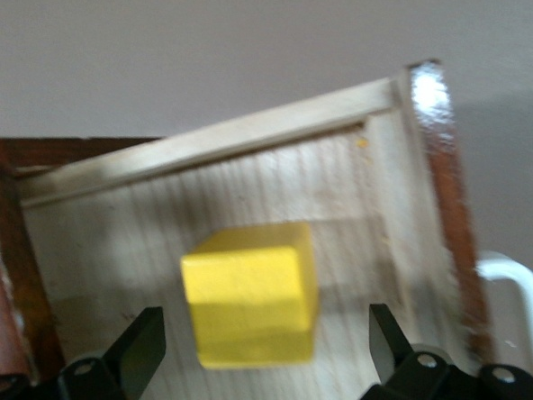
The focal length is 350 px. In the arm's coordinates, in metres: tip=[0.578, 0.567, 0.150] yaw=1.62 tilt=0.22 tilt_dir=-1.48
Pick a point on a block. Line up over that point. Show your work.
Block: pixel (253, 292)
Spot straight below the gripper: (267, 312)
Offset right in the image ≈ 0.003 m
Offset up in the image ≈ 0.023 m
Image right, in the arm's axes = (cos(yaw), sin(yaw)) = (cos(1.62), sin(1.62)) = (-0.049, 0.999)
Image up, in the arm's axes = (-sin(yaw), cos(yaw)) = (-0.999, -0.049)
Move = offset right * image right + offset up * image up = 0.003 * (-0.049, 0.999) + 0.023 * (-0.999, -0.049) = (-0.023, 0.002) m
New position = tip + move = (0.578, 0.567) + (-0.023, 0.002) = (0.555, 0.569) m
Distance to move = sqrt((-0.023)^2 + 0.002^2) = 0.023 m
Already lined up (within 0.02 m)? 0.023 >= 0.02, so no
